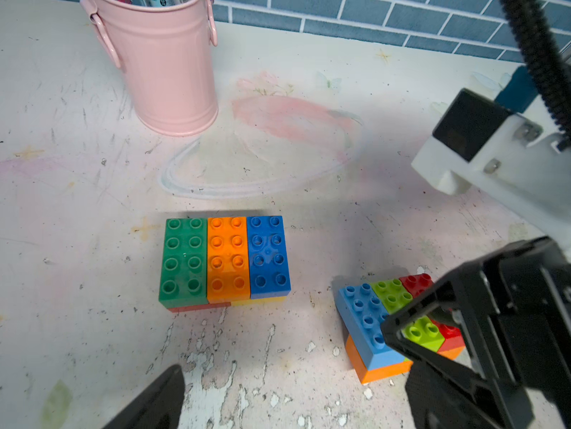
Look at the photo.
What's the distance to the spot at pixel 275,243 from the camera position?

It's roughly 0.202 m from the lens.

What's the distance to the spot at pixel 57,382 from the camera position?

It's roughly 0.176 m from the lens.

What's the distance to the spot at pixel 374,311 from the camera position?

It's roughly 0.187 m from the lens.

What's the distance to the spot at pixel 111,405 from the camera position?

It's roughly 0.173 m from the lens.

